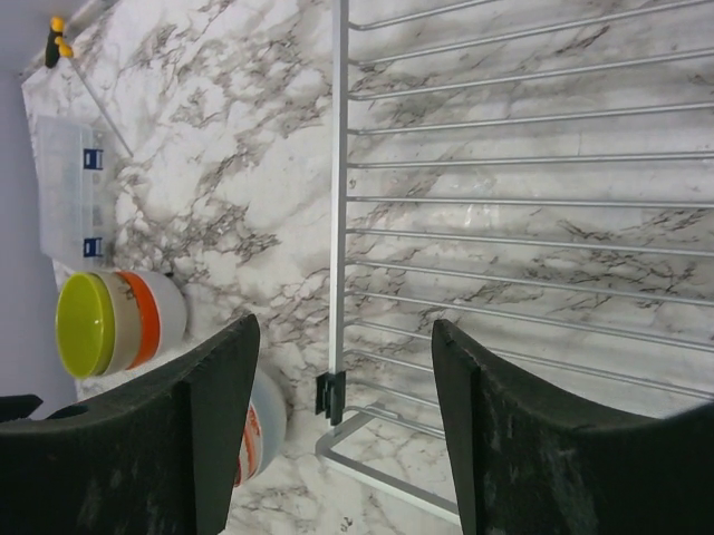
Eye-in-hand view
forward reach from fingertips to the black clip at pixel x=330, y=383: 0.059 m.
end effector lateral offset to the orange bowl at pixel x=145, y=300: Left: 0.226 m.
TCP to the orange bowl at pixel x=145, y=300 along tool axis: 0.200 m.
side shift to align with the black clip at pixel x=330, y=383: Left: 0.015 m.
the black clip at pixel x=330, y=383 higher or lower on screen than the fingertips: Lower.
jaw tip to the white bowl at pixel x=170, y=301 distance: 0.410 m.
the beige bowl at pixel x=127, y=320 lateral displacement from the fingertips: Left: 0.234 m.
